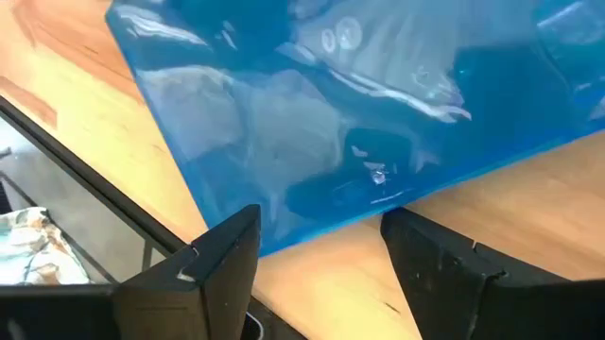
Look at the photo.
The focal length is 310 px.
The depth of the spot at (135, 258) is 19.0 centimetres.
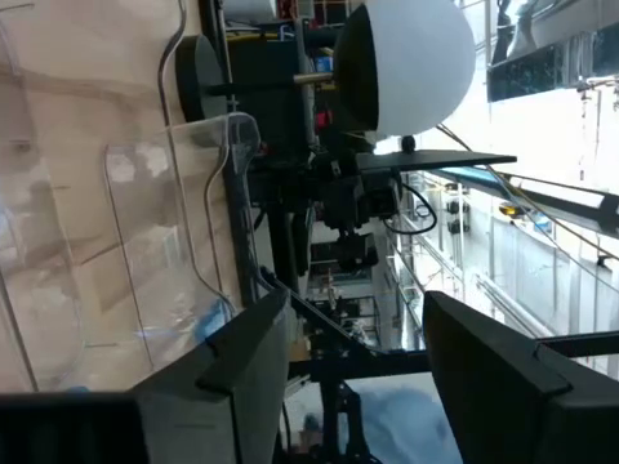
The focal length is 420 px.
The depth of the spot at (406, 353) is 78.9 centimetres.
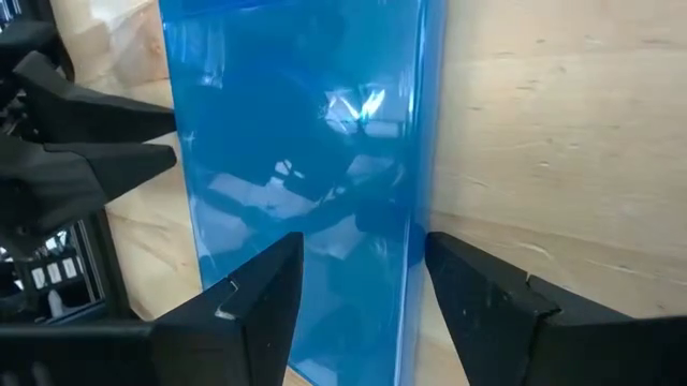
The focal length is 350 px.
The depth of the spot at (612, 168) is 6.9 centimetres.
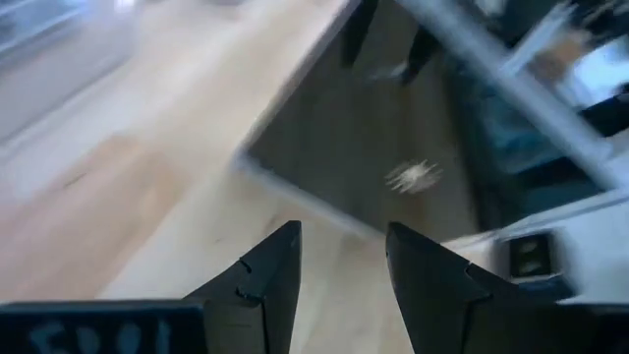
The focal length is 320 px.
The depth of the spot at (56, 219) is 12.5 centimetres.
